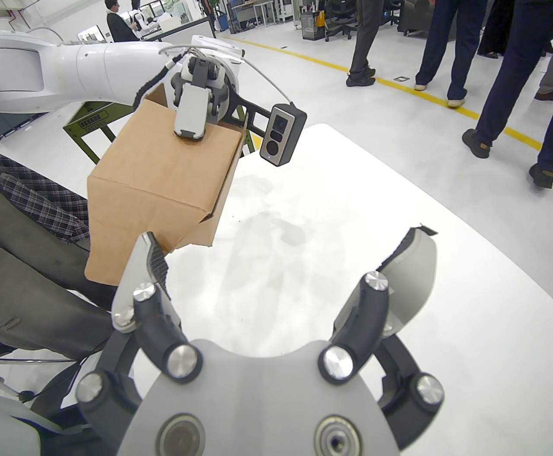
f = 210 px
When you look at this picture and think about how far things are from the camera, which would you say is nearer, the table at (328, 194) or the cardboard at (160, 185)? The cardboard.
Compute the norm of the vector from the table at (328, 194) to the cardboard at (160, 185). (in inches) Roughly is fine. 14 inches.
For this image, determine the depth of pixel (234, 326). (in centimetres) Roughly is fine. 33 centimetres.
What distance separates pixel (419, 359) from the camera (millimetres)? 245 millimetres.
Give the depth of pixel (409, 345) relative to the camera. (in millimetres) 258 millimetres.
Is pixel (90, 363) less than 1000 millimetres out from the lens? Yes.
